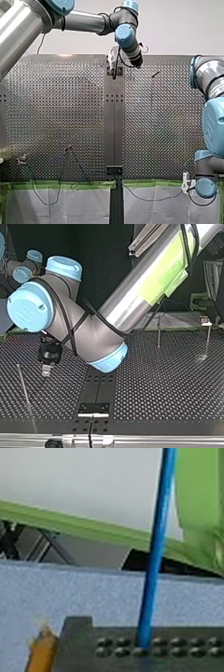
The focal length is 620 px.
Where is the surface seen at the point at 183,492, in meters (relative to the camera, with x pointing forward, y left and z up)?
(0.420, -0.049, 0.046)

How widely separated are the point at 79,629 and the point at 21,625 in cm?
42.5

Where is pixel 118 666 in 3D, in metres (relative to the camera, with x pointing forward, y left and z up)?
(0.117, -0.001, -0.020)

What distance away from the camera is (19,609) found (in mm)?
532

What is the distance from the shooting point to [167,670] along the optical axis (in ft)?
0.377

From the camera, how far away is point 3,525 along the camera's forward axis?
40.18 inches

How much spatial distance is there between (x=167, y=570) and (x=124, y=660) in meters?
0.388

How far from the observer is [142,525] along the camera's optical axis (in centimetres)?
46.9

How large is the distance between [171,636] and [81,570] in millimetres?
366

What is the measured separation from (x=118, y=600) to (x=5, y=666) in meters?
0.160

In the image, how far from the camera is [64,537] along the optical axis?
1.125 m

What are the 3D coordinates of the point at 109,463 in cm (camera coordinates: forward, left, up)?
(42.9, 0.1, 6.7)

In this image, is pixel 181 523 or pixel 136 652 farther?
pixel 181 523

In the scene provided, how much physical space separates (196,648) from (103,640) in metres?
0.019

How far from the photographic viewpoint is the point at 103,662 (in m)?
0.119

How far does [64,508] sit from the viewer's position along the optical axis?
0.493 meters

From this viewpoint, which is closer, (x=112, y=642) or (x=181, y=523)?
(x=112, y=642)

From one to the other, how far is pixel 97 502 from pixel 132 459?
62mm

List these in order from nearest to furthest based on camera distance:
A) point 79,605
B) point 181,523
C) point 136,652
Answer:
point 136,652 < point 181,523 < point 79,605

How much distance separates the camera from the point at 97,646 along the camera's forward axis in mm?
124

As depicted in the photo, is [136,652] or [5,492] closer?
[136,652]

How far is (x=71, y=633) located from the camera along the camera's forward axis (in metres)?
0.129

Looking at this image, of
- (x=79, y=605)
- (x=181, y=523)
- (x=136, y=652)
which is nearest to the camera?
(x=136, y=652)
